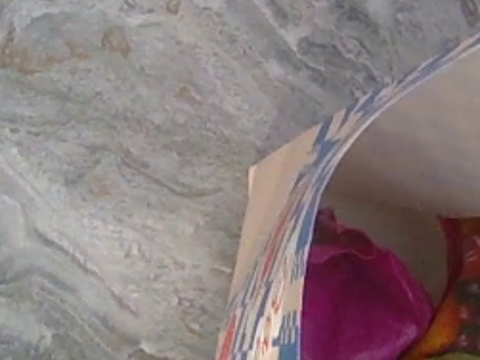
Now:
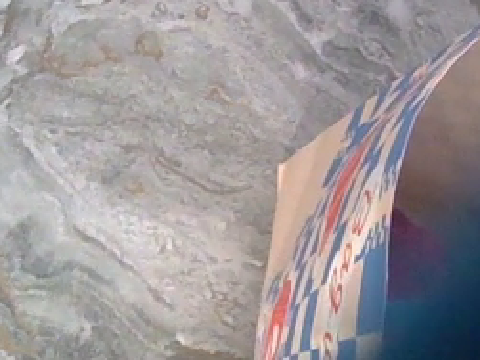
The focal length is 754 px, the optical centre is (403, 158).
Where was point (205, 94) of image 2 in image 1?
[175, 93]
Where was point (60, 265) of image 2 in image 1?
[20, 270]
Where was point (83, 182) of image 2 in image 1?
[45, 184]
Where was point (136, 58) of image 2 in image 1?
[103, 54]
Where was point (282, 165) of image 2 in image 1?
[252, 168]
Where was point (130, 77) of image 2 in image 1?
[97, 74]
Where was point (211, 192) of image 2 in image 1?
[179, 195]
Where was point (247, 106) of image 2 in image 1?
[218, 105]
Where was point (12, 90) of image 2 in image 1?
out of view
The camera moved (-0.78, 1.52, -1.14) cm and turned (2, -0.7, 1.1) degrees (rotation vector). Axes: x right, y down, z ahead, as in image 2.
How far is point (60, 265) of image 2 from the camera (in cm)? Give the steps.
In image 1: (20, 270)
Lens distortion: small
Corrected for the turn = (20, 270) rotated by (-2, 0.7, -1.1) degrees = (32, 304)
Disparity in y = 304 - 265 = 39 px
Pixels from centre = 304 - 158 = 146 px
Depth = (focal length * move down - pixels from centre * move ahead) / disparity = (754 * 1.52 - 146 * (-1.14)) / 39 = (1146.08 - (-166.44)) / 39 = 1312.52 / 39 = 33.7 cm
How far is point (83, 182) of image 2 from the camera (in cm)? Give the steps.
In image 1: (45, 184)
Lens distortion: small
Corrected for the turn = (45, 184) rotated by (-2, 0.7, -1.1) degrees = (56, 217)
Disparity in y = 217 - 182 = 35 px
Pixels from centre = 217 - 158 = 59 px
Depth = (focal length * move down - pixels from centre * move ahead) / disparity = (754 * 1.52 - 59 * (-1.14)) / 35 = (1146.08 - (-67.26)) / 35 = 1213.34 / 35 = 34.7 cm
